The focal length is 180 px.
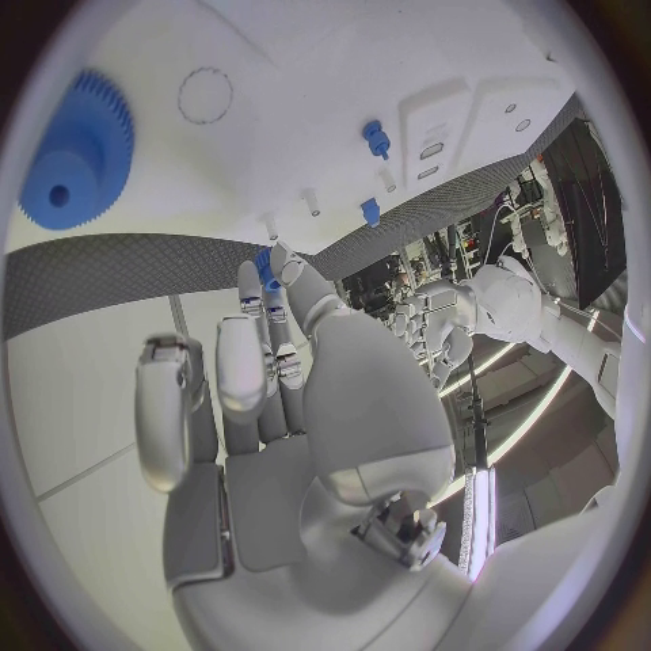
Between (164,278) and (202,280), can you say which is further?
(202,280)

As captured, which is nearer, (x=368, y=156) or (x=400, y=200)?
(x=368, y=156)

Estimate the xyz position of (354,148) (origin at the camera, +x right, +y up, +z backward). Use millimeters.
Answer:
(25, 105, -111)

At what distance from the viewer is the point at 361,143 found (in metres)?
0.107

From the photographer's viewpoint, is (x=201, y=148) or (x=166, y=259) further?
(x=166, y=259)

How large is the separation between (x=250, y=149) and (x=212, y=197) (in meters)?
0.040

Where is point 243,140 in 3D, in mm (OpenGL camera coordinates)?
(-41, 79, -74)

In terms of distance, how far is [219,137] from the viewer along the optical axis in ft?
0.213

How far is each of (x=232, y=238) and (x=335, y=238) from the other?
170 millimetres

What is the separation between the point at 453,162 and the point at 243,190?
0.222m

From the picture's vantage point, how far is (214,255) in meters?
0.182

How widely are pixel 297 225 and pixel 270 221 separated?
4.0cm

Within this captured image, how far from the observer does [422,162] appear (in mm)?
140

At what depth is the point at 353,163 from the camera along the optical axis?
12.7 centimetres

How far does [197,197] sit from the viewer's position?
0.093 metres

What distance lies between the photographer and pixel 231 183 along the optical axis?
0.322ft

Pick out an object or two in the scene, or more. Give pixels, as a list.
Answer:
- blue gear (75, 151)

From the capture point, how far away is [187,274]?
0.186 meters
